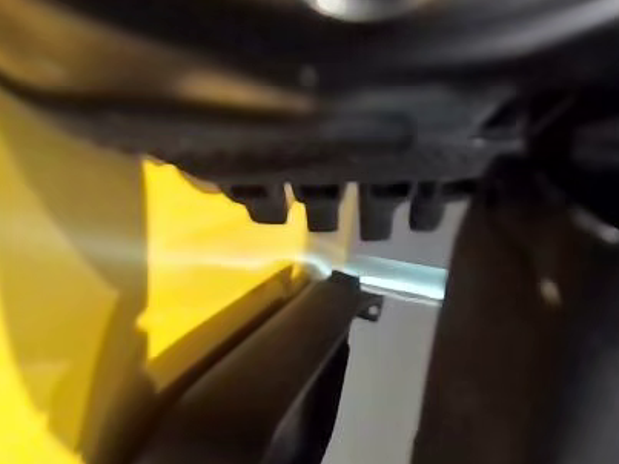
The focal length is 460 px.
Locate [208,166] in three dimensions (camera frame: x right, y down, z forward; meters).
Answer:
(-0.015, -0.010, 0.073)

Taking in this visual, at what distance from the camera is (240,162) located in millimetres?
71

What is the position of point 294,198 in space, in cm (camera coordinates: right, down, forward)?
(-0.4, -0.8, 11.4)

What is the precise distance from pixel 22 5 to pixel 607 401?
0.234ft

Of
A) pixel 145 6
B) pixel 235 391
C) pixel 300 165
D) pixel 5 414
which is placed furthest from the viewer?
pixel 235 391

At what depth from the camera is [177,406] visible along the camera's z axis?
0.126 metres

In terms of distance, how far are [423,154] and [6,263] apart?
0.080 m

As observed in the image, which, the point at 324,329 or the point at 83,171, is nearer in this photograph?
the point at 83,171

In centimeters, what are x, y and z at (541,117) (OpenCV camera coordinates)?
(2.8, -1.3, 5.5)

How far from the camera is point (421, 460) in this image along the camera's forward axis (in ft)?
0.233

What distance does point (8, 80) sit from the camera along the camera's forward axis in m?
0.061

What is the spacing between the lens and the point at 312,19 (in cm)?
4.8

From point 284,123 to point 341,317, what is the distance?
0.129 m

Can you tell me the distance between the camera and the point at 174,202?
0.136 metres

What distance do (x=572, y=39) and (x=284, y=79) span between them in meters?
0.029

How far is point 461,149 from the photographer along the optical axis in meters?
0.061

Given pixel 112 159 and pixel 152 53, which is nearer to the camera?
pixel 152 53

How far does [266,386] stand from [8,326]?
6.5 cm

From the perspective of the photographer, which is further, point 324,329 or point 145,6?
point 324,329

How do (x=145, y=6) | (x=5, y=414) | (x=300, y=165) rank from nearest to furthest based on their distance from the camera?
(x=145, y=6), (x=300, y=165), (x=5, y=414)

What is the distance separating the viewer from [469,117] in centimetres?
5.5

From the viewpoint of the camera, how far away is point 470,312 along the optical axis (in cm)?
5.9
